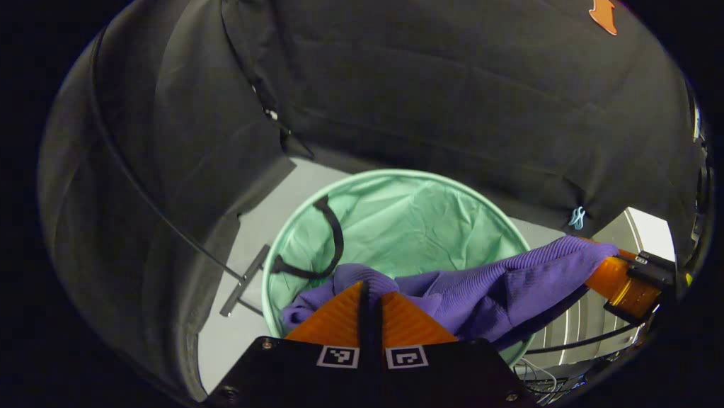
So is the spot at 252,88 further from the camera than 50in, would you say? no
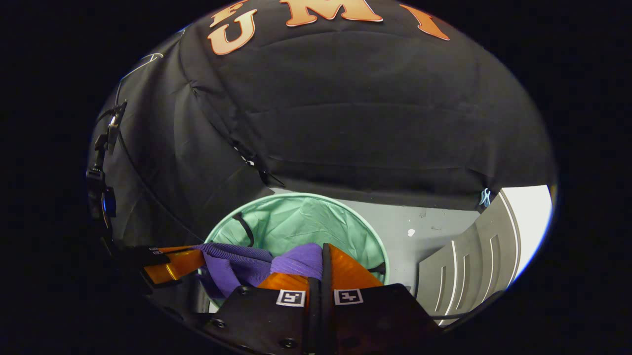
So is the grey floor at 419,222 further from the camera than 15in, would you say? yes
